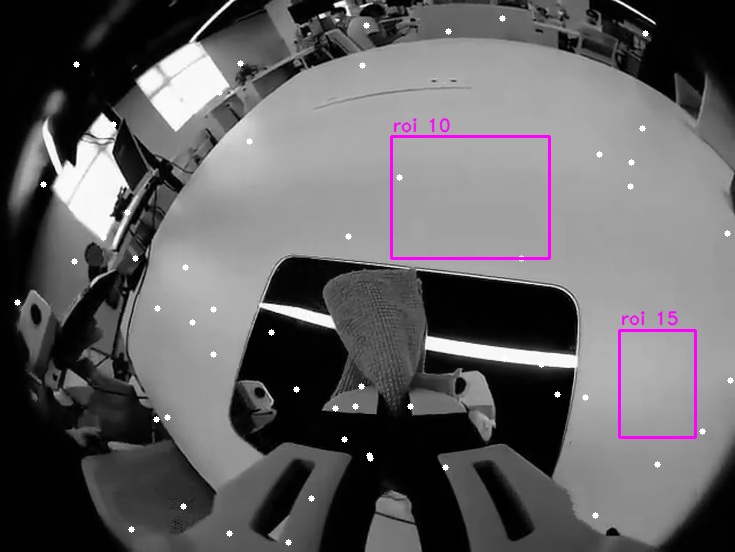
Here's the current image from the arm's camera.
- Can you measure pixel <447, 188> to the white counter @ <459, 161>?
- 37 mm
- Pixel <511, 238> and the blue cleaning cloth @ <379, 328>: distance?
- 111 mm
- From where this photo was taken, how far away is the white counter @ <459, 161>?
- 188 mm
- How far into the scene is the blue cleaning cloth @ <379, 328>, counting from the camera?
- 104 mm
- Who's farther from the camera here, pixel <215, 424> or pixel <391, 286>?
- pixel <215, 424>
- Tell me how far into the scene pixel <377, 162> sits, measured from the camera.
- 216 mm
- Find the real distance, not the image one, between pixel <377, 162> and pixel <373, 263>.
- 113 mm
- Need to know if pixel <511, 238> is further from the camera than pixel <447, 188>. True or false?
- false
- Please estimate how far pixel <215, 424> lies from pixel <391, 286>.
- 202 mm
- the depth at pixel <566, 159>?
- 157 mm
